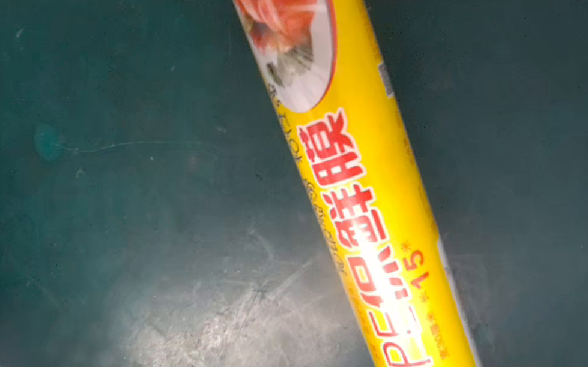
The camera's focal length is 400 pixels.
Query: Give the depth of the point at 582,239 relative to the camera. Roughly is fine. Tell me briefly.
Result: Somewhere near 179 millimetres.
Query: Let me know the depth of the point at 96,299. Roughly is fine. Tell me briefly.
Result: Approximately 193 millimetres.
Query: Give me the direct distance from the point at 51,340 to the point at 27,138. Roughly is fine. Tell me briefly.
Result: Looks like 97 millimetres.
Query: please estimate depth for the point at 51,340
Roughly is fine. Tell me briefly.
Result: About 198 millimetres from the camera.
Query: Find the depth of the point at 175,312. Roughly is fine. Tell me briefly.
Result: 193 millimetres, roughly.
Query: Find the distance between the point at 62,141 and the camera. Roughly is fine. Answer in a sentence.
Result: That's 178 millimetres.
